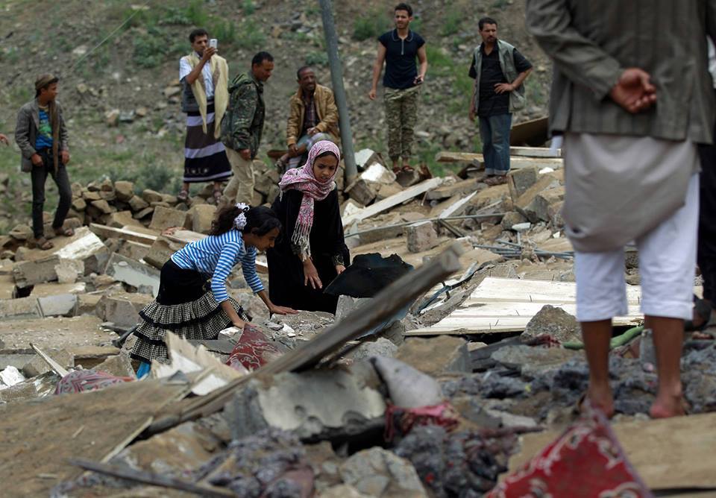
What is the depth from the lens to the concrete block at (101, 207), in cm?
1439.1
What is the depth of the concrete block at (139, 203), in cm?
1465.6
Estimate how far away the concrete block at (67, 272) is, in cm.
1173.4
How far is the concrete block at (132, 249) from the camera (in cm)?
1242.6
